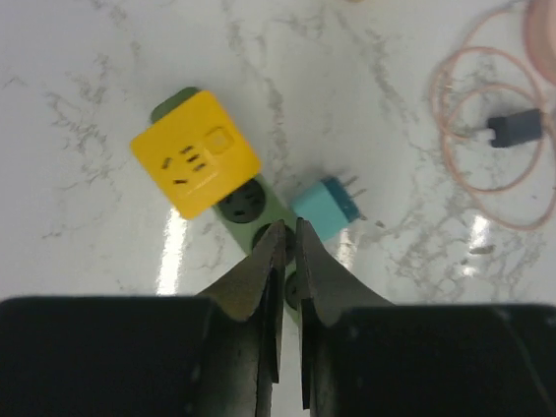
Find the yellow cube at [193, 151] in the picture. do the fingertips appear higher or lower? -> Lower
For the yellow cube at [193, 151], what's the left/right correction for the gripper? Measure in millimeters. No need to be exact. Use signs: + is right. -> -58
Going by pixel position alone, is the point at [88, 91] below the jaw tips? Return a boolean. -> False
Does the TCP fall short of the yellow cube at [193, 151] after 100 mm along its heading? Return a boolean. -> False
